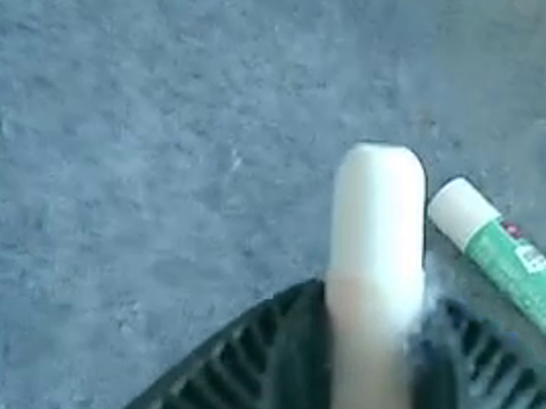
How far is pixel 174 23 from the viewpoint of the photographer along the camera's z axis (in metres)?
0.396

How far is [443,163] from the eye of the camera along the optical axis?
1.175 ft

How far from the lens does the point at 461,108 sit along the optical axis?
14.85 inches

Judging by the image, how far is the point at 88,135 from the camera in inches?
14.05

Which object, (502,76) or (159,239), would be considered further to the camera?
(502,76)

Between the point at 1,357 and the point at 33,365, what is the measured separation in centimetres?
1.0

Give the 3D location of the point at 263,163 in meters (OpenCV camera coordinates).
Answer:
(-0.003, -0.015, 0.354)

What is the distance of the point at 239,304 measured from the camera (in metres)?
0.317

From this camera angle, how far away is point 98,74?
0.376 m

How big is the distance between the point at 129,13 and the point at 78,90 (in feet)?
0.157

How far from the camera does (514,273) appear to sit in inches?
12.28

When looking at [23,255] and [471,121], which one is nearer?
[23,255]

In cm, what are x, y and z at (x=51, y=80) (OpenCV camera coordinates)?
(-8.4, -4.9, 37.2)

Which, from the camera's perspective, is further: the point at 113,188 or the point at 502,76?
the point at 502,76

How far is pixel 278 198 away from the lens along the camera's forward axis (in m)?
0.344

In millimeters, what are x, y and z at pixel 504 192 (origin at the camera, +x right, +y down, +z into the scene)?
(90, -4, 352)

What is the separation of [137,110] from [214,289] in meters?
0.086

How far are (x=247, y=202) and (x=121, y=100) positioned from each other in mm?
68

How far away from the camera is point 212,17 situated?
401 mm

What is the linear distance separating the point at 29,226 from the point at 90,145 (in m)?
0.040

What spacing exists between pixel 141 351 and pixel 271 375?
20.4 cm
